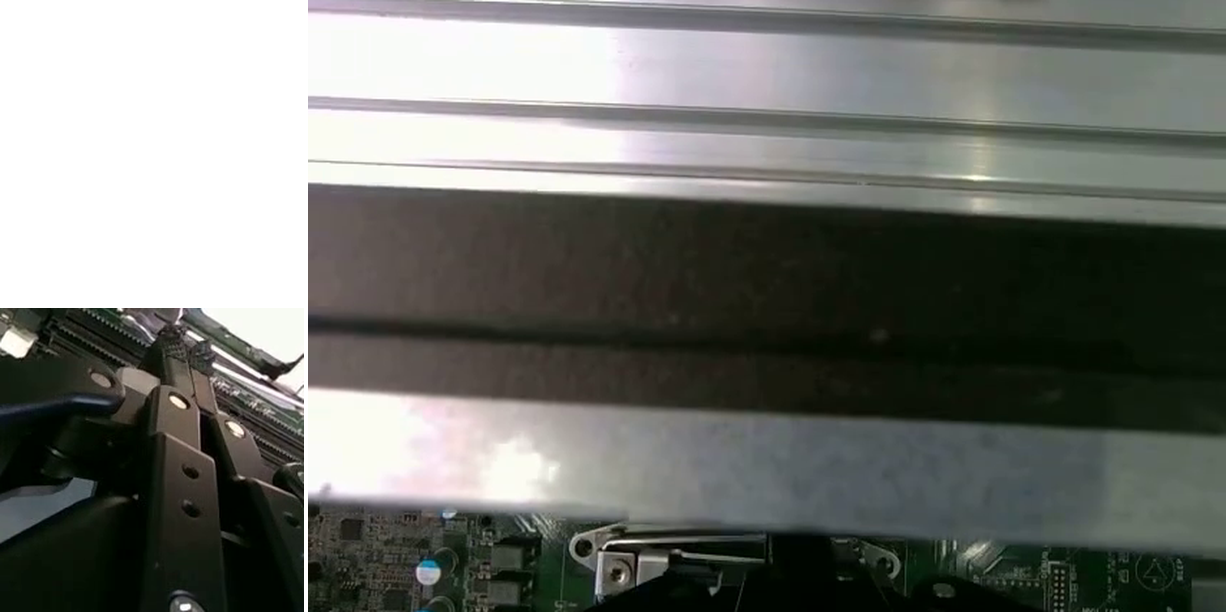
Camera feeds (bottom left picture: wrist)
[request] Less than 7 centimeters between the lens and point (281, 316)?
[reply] no
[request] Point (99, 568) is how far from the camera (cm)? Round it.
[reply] 8 centimeters
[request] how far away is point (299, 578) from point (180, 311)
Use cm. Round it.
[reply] 10 centimeters
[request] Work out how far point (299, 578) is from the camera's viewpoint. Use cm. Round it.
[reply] 8 centimeters
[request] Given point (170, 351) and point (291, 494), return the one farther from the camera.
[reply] point (170, 351)
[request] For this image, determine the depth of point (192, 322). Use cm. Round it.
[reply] 16 centimeters
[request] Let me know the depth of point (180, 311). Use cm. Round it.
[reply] 15 centimeters
